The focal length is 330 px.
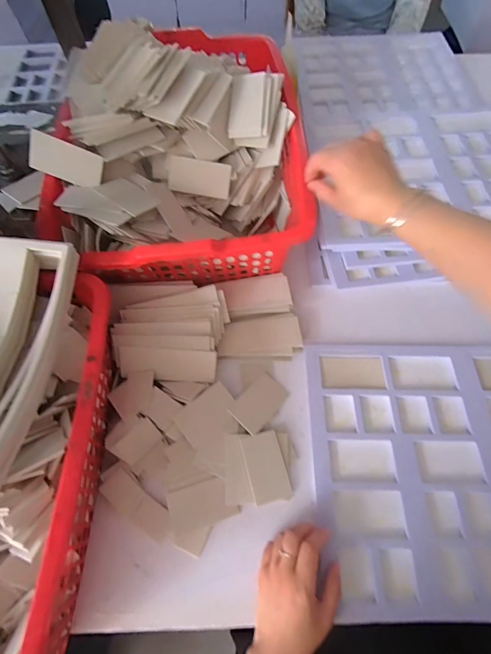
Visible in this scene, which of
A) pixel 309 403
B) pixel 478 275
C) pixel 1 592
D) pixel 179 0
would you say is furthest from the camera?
pixel 179 0

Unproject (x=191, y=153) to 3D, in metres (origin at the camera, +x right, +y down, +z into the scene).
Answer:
(-0.088, -0.284, 0.532)

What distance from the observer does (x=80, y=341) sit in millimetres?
425

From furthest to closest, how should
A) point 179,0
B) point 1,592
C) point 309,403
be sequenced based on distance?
point 179,0
point 309,403
point 1,592

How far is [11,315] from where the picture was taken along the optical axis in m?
0.367

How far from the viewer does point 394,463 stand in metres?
0.468

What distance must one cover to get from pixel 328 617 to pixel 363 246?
53.0 cm

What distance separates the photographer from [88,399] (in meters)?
0.357

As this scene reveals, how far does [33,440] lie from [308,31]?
50.89 inches

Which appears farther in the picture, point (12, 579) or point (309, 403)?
point (309, 403)

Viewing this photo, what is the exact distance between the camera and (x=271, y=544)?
0.420 m

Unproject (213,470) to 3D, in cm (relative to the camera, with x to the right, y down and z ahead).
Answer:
(-4.4, 19.7, 45.6)

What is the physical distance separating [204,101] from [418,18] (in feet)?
3.081

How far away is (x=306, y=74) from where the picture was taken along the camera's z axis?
0.830 m

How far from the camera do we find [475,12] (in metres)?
1.270

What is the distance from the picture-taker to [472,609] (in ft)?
1.297

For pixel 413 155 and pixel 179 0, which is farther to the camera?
pixel 179 0

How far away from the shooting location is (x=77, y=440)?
0.339 m

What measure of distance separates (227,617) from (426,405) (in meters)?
0.390

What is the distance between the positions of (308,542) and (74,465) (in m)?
0.277

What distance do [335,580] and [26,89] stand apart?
47.85 inches

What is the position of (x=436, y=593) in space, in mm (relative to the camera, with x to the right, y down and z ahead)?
(230, 321, 402)
